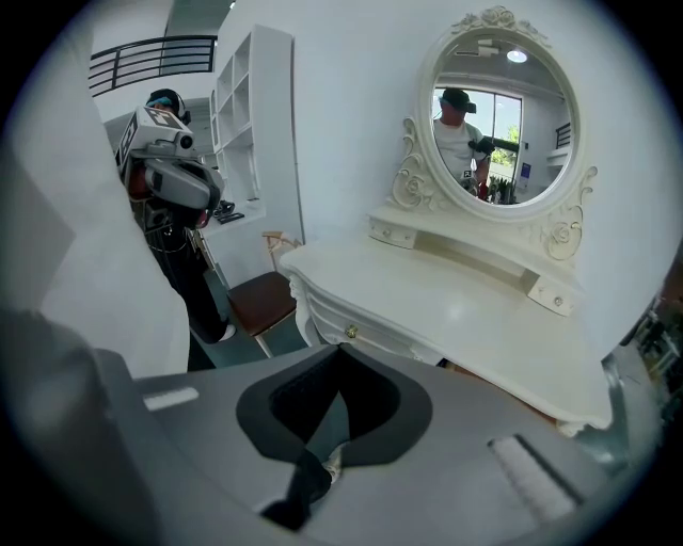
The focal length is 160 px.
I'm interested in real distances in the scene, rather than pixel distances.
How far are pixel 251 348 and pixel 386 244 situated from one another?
114.9cm

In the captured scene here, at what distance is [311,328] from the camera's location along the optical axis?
66.3cm

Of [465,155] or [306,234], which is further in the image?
[306,234]

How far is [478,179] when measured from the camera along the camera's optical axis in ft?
1.261

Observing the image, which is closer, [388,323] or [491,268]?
[388,323]

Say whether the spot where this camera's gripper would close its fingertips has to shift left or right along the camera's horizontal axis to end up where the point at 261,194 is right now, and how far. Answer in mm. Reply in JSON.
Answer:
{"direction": "left", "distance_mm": 452}

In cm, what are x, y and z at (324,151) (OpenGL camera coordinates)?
(-8.6, 62.2, -73.2)

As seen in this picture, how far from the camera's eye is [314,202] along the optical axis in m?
0.951

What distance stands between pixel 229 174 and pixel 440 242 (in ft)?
5.396

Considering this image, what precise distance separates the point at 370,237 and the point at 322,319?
342 mm

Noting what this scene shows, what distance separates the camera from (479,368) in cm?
20.5

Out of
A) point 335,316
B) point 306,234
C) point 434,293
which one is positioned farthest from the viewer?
point 306,234

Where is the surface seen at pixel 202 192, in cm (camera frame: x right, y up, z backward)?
(-13.3, 7.5, -11.7)

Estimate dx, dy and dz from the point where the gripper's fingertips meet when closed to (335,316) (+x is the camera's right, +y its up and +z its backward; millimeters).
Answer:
(-8, -65, -297)

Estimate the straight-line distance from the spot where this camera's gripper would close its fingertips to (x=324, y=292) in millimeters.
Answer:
265

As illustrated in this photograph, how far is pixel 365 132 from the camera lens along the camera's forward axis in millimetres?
553

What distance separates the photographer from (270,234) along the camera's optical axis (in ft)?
2.889

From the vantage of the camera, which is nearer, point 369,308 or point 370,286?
point 369,308

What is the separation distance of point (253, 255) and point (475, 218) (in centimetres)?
110.9

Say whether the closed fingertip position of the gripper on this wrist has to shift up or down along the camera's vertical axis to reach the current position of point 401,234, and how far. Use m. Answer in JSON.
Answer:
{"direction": "up", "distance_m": 0.172}

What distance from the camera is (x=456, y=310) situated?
0.998ft

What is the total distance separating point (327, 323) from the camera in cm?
44.3

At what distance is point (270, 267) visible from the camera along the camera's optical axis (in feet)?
3.457

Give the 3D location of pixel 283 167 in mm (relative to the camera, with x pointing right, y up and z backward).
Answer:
(-352, 623, -852)

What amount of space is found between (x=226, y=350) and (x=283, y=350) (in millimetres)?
461

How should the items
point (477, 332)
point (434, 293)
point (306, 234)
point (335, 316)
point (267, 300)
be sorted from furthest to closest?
point (306, 234) > point (267, 300) > point (335, 316) > point (434, 293) > point (477, 332)

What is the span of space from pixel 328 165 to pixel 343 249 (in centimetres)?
54.5
